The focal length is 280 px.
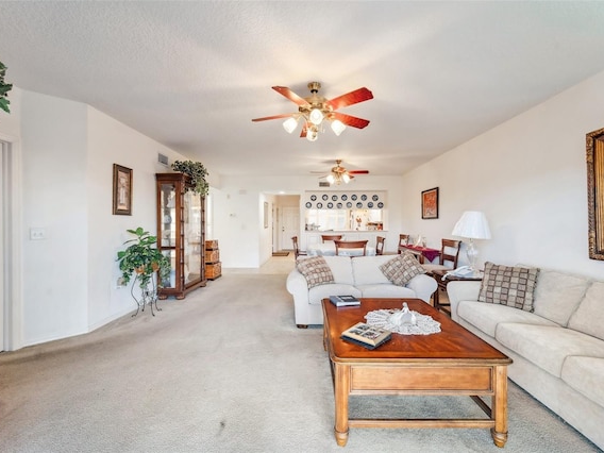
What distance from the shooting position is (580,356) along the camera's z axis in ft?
5.26

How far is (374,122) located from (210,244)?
3971 millimetres

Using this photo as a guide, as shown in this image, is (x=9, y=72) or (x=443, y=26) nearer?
(x=443, y=26)

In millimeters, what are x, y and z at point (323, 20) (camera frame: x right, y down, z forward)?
(135, -1271, 1723)

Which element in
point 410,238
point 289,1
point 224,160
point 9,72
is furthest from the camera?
point 410,238

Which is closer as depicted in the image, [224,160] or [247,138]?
[247,138]

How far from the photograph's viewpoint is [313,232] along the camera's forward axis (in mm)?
7398

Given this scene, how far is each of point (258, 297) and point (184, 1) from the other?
3.80 m

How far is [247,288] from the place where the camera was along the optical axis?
16.7ft

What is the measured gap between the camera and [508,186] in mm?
3338

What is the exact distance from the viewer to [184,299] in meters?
4.42

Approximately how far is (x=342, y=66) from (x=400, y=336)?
2.06 m

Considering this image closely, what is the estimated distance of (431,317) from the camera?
217 cm

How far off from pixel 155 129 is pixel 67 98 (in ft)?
3.27

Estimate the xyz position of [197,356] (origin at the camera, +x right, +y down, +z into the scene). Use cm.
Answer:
(-95, 118, 256)

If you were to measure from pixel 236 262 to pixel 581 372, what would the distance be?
6.71 meters

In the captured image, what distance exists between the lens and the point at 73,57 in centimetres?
218

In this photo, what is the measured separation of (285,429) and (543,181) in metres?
3.31

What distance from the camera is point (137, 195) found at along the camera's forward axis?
4009mm

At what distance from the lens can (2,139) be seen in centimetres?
266

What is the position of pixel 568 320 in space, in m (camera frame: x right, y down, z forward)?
(2.07, 0.73, 2.13)

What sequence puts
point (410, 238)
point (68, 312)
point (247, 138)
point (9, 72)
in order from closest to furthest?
1. point (9, 72)
2. point (68, 312)
3. point (247, 138)
4. point (410, 238)

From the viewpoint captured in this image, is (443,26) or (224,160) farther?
(224,160)
